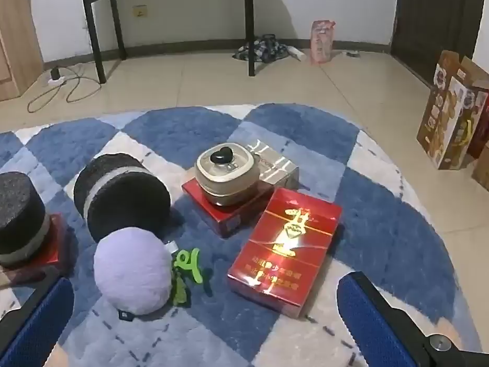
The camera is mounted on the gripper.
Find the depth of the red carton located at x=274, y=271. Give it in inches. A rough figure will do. approx. 8 inches
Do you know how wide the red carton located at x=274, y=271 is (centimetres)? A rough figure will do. approx. 6 centimetres
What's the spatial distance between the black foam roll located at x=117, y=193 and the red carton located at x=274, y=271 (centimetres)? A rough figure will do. approx. 13 centimetres
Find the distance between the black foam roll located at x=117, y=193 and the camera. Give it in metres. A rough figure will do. approx. 0.23 metres
